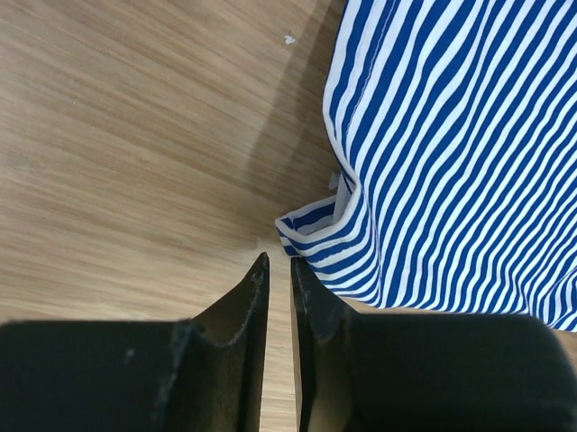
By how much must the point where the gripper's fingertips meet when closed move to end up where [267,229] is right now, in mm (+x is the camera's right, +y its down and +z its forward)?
(-6, -13, 6)

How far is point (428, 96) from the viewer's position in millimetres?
148

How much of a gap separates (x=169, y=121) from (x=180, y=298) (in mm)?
78

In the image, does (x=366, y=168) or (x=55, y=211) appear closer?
(x=55, y=211)

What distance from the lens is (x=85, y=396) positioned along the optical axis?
29mm

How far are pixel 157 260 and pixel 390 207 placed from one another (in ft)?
0.36

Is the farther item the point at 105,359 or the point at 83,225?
the point at 83,225

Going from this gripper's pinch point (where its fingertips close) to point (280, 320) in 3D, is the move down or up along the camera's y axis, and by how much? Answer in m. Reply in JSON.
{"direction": "down", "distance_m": 0.035}

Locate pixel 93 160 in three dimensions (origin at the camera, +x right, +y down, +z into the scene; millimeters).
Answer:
(-67, -20, 121)

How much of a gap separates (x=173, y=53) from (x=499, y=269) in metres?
0.22

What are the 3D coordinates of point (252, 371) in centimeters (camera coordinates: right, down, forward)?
(-0.6, 2.7, 6.2)

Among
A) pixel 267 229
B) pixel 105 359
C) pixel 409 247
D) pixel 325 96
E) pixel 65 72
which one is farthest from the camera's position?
pixel 409 247

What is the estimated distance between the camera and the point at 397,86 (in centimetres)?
14.1

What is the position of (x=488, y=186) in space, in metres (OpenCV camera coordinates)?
(0.104, -0.016, 0.183)

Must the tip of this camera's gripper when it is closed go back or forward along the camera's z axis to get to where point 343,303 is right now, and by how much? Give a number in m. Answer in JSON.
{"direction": "back", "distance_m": 0.058}

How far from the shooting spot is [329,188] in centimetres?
15.6

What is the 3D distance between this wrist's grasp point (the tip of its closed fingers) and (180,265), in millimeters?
43

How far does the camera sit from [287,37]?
0.12 meters

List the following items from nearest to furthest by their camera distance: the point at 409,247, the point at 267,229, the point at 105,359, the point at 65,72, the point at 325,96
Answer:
the point at 105,359
the point at 65,72
the point at 325,96
the point at 267,229
the point at 409,247

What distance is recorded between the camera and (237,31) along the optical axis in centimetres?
11.7

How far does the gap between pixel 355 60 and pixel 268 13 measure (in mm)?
35

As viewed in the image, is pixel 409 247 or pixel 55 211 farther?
pixel 409 247

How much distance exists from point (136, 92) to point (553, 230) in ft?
0.80

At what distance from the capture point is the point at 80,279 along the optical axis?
13.9 cm

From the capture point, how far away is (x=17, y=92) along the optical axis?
0.11m

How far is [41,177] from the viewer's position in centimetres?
11.8

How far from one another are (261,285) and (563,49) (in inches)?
6.82
